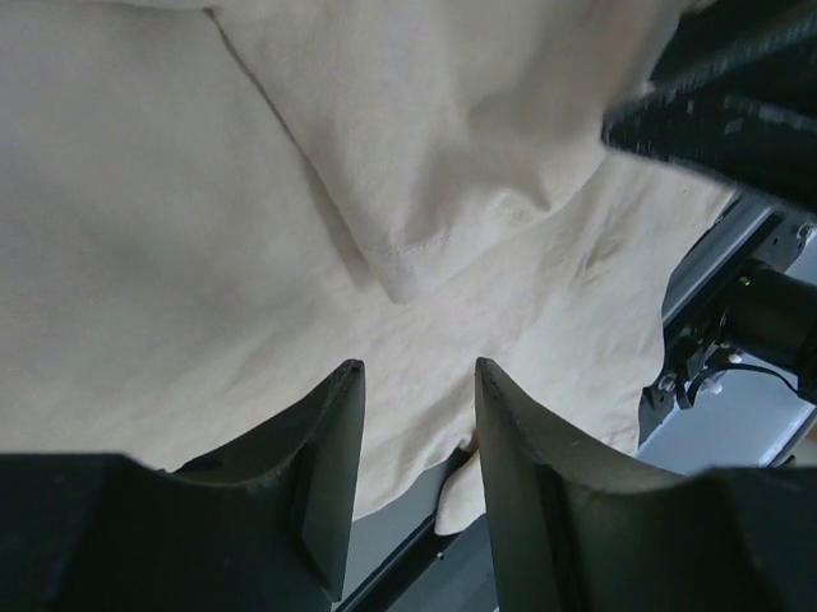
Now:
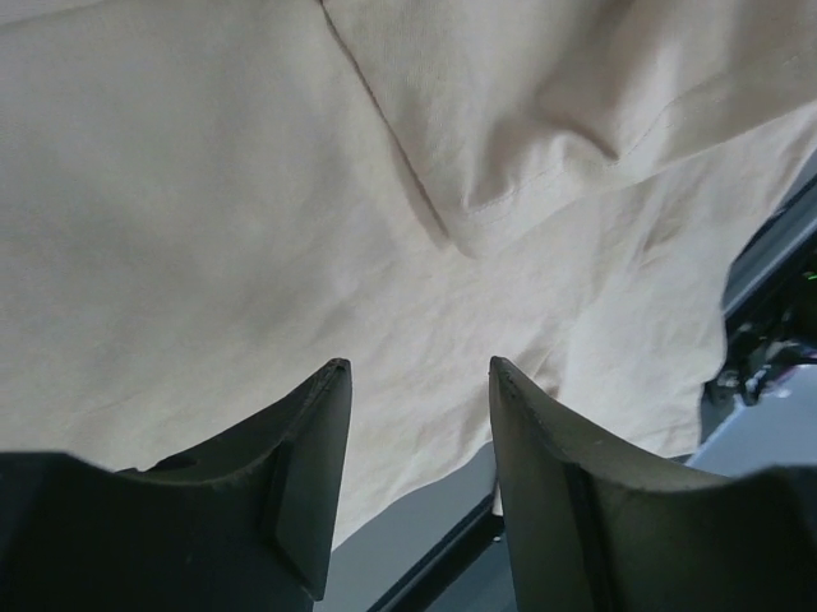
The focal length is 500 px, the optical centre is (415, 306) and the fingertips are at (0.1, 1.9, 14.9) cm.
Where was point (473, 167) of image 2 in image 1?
[398, 202]
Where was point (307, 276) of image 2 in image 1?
[227, 307]
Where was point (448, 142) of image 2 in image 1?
[368, 177]
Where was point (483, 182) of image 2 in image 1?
[411, 217]
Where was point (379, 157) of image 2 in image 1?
[294, 187]
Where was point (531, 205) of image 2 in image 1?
[460, 252]
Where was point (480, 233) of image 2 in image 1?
[403, 276]
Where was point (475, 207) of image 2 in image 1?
[400, 246]
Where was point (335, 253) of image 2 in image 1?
[252, 287]
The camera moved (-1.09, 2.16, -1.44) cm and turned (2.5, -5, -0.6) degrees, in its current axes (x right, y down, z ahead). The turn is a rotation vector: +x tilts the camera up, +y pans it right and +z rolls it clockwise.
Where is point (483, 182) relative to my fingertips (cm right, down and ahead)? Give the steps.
Same point in image 1: (411, 217)
Lens distortion: small
With the camera's turn undone = (411, 217) rotated by (-2.5, 5, 0.6) degrees = (455, 239)
Disparity in y = 239 − 182 = 57 px
Pixels from centre = 239 − 306 = -67 px
Depth = (focal length × move down − pixels from centre × move ahead) ÷ disparity = (500 × 2.16 − (-67) × (-1.44)) ÷ 57 = (1080 − 96.48) ÷ 57 = 983.52 ÷ 57 = 17.3 cm
Right of the camera = (x − centre x) × depth ÷ focal length = (483 − 415) × 17.3 ÷ 500 = 2.4 cm
Down from the camera = (y − centre y) × depth ÷ focal length = (182 − 306) × 17.3 ÷ 500 = -4.3 cm
Offset = (right, down, depth) − fingertips = (2.4, -4.3, 17.3) − (0.1, 1.9, 14.9) = (2.3, -6.2, 2.4) cm
Between the fingers? no
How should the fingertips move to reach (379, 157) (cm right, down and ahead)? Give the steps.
Same point in image 1: (294, 187)
Lens distortion: small
With the camera's turn undone = (294, 187) rotated by (-2.5, 5, 0.6) degrees = (341, 211)
Disparity in y = 211 − 157 = 54 px
Pixels from centre = 211 − 306 = -95 px
Depth = (focal length × move down − pixels from centre × move ahead) ÷ disparity = (500 × 2.16 − (-95) × (-1.44)) ÷ 54 = (1080 − 136.8) ÷ 54 = 943.2 ÷ 54 = 17.5 cm
Right of the camera = (x − centre x) × depth ÷ focal length = (379 − 415) × 17.5 ÷ 500 = -1.3 cm
Down from the camera = (y − centre y) × depth ÷ focal length = (157 − 306) × 17.5 ÷ 500 = -5.2 cm
Offset = (right, down, depth) − fingertips = (-1.3, -5.2, 17.5) − (0.1, 1.9, 14.9) = (-1.4, -7.1, 2.6) cm
Between the fingers? no
